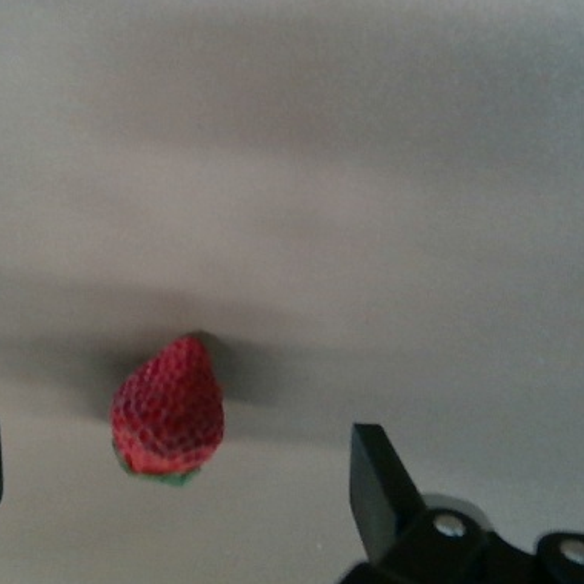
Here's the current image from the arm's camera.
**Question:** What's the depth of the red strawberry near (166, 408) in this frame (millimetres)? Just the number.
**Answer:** 156

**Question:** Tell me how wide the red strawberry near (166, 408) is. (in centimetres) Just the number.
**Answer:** 3.2

